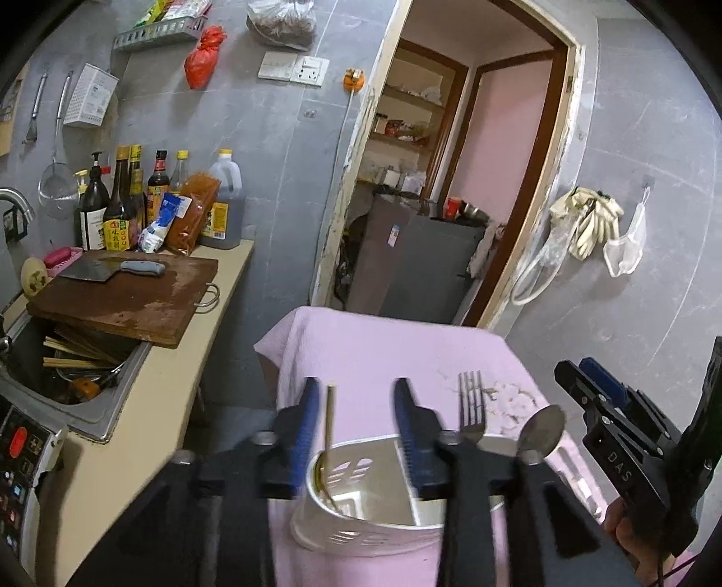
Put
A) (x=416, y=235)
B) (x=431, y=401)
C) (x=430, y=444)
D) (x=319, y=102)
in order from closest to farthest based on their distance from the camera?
(x=430, y=444), (x=431, y=401), (x=319, y=102), (x=416, y=235)

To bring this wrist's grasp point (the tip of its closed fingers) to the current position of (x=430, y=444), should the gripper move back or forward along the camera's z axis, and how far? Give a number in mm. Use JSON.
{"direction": "back", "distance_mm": 56}

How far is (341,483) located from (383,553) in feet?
0.280

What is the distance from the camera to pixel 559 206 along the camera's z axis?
0.743 meters

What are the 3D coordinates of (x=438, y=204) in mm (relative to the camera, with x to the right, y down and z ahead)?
(510, -684, 1578)

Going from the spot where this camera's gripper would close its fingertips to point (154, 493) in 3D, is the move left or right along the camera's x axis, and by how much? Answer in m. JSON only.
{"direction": "left", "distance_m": 0.055}

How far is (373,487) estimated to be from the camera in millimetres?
224

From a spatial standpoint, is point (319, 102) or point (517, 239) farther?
point (517, 239)

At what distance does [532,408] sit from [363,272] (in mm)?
1301

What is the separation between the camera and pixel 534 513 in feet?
0.143

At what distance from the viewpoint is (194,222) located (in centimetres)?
54.0

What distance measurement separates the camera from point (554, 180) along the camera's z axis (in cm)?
75.8

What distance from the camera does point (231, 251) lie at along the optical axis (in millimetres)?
636

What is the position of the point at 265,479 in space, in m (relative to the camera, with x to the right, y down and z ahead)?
(-0.026, 0.046, 0.066)

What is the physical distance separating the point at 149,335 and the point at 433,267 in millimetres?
1227

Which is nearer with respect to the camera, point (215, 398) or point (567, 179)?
point (567, 179)

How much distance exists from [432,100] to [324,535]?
2307 mm

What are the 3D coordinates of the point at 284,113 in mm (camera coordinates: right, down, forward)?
(-184, -511, 553)

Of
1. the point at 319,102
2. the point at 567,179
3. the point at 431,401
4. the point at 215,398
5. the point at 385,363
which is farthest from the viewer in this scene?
the point at 215,398

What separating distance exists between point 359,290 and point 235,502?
5.351 ft

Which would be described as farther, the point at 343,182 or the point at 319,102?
the point at 343,182

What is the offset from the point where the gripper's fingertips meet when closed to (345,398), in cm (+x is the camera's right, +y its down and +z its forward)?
(-1.4, 7.6, 23.1)

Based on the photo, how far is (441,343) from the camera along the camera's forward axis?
533 millimetres

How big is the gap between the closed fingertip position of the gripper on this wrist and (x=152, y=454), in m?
0.247

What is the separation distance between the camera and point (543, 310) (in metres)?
0.928

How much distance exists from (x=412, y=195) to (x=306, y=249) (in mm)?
1303

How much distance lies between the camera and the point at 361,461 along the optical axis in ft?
0.629
